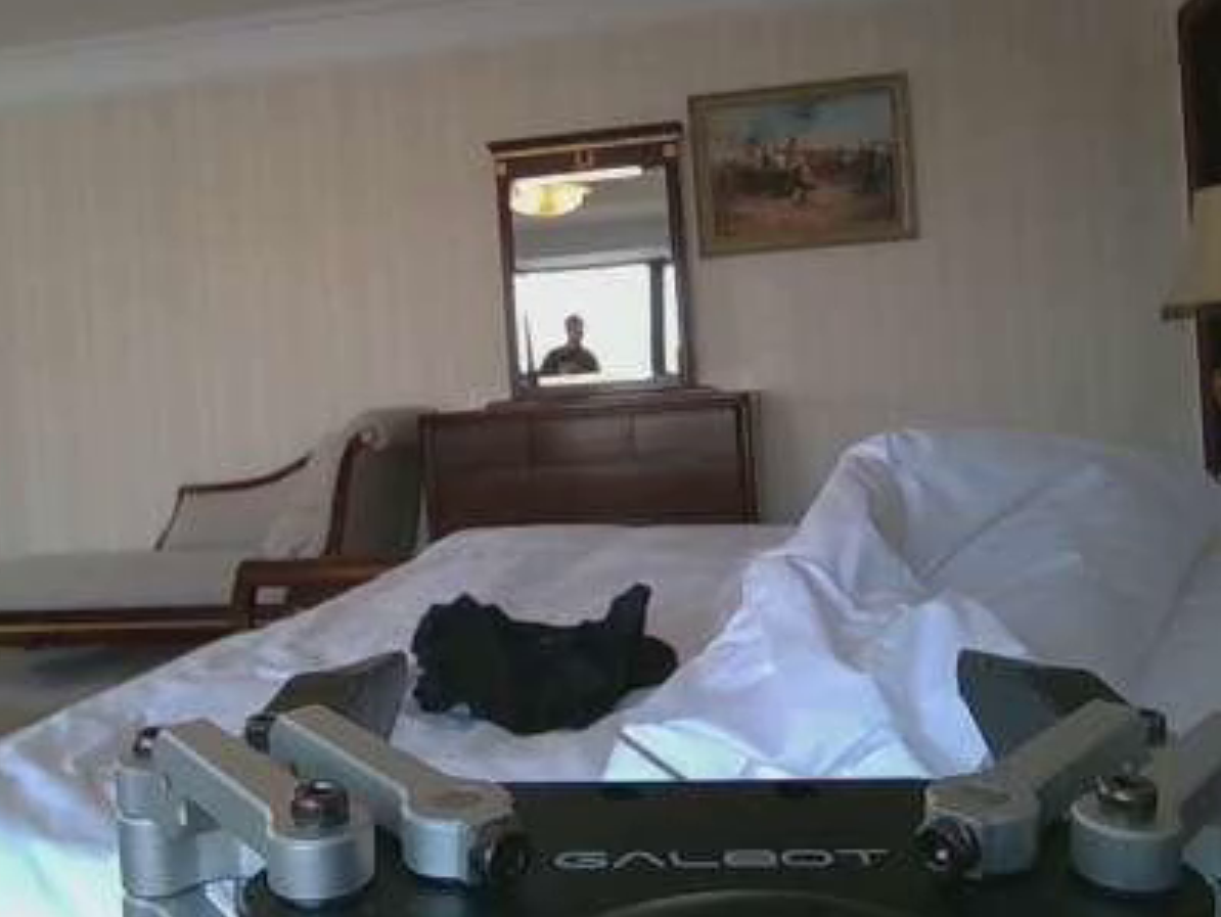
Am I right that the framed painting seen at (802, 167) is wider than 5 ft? Nope.
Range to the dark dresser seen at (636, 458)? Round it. Approximately 13 ft.
